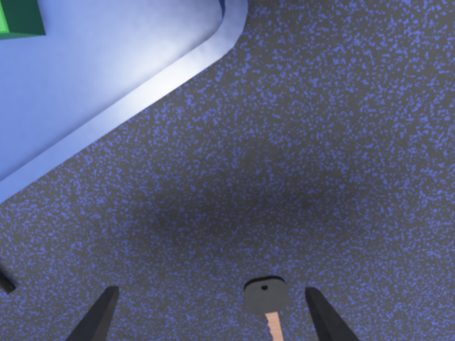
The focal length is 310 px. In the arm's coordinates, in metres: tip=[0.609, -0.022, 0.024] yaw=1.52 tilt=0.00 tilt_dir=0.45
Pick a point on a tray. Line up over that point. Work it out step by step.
Tray: pixel (63, 89)
Going straight down, the gripper lands at: (210, 222)
Error right in the image ~ -0.062 m
Error up in the image ~ 0.067 m
Image right, in the arm's axes = (cos(yaw), sin(yaw)) = (cos(1.52), sin(1.52)) = (0.051, 0.999)
Image up, in the arm's axes = (-sin(yaw), cos(yaw)) = (-0.999, 0.051)
Move = error right * image right + error up * image up = -0.062 * (0.051, 0.999) + 0.067 * (-0.999, 0.051) = (-0.070, -0.059) m
Target = tip + move = (0.609, -0.022) + (-0.070, -0.059) = (0.539, -0.081) m
Length of the move = sqrt((-0.070)**2 + (-0.059)**2) = 0.092 m
Lined up before the move (within 0.02 m)? 0.092 >= 0.02, so no
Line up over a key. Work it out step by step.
Key: pixel (268, 301)
Going straight down, the gripper lands at: (210, 222)
Error right in the image ~ 0.033 m
Error up in the image ~ -0.049 m
Image right, in the arm's axes = (cos(yaw), sin(yaw)) = (cos(1.52), sin(1.52)) = (0.051, 0.999)
Image up, in the arm's axes = (-sin(yaw), cos(yaw)) = (-0.999, 0.051)
Move = error right * image right + error up * image up = 0.033 * (0.051, 0.999) + (-0.049) * (-0.999, 0.051) = (0.051, 0.030) m
Target = tip + move = (0.609, -0.022) + (0.051, 0.030) = (0.660, 0.008) m
Length of the move = sqrt(0.051**2 + 0.030**2) = 0.059 m
Lined up before the move (within 0.02 m)? 0.059 >= 0.02, so no
